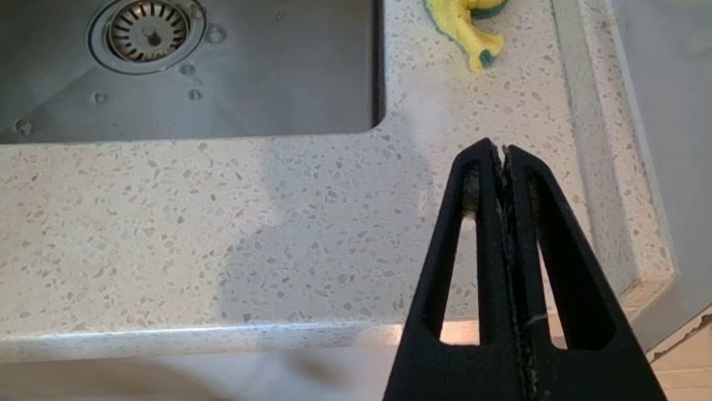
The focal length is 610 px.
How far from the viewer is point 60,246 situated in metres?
0.312

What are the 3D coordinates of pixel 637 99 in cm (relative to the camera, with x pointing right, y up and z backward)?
(13.6, 4.9, -28.0)

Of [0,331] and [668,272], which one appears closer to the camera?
[668,272]

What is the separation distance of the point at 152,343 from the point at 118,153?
9.7 centimetres

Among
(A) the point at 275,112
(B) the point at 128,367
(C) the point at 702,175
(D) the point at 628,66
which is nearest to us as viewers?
(C) the point at 702,175

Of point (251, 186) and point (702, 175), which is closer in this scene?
point (702, 175)

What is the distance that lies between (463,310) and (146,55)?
506mm

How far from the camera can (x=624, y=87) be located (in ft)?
0.933

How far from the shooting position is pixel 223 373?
351mm

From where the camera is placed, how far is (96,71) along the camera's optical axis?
0.652 meters

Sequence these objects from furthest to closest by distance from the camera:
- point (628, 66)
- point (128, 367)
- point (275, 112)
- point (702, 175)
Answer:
point (275, 112) > point (128, 367) > point (628, 66) > point (702, 175)

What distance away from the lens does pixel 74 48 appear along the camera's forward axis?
667 millimetres

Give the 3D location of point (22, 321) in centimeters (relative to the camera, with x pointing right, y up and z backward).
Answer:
(-14.9, -5.4, -30.1)

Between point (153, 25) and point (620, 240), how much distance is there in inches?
22.20

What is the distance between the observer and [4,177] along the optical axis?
12.85 inches

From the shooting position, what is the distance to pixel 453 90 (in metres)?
0.335

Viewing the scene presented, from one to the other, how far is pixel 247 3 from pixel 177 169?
410 millimetres

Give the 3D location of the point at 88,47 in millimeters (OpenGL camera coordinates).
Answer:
(-270, 157, -666)

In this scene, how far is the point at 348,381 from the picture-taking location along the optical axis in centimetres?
37.0

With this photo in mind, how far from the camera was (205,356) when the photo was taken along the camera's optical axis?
32.1cm

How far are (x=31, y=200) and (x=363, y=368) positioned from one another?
187 mm

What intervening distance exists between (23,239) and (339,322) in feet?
0.513

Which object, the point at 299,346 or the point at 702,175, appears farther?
the point at 299,346
